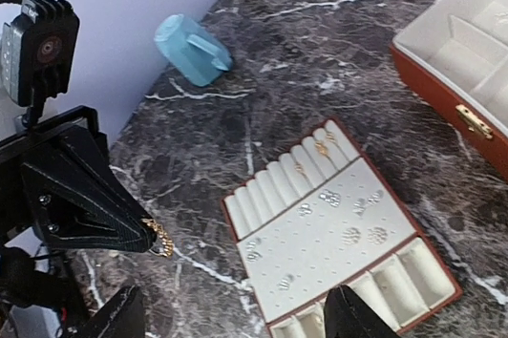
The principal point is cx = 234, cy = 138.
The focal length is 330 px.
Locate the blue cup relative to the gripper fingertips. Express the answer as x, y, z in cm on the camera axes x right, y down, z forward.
(-6.3, -18.6, 39.4)
